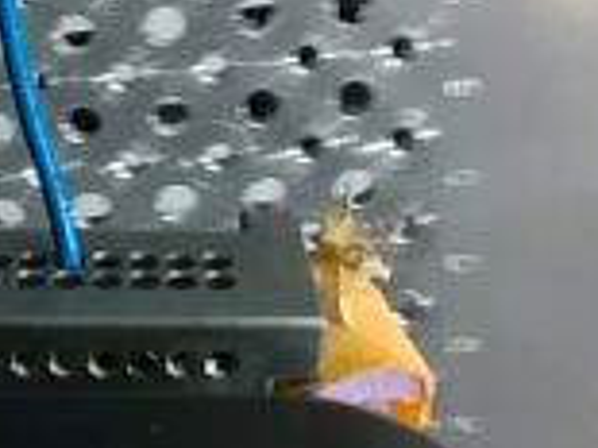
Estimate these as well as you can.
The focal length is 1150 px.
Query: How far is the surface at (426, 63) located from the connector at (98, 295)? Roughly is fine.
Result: 155 mm.
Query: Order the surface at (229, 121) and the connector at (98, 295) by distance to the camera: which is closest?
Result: The connector at (98, 295).
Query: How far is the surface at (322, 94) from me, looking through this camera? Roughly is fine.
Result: 258 mm.
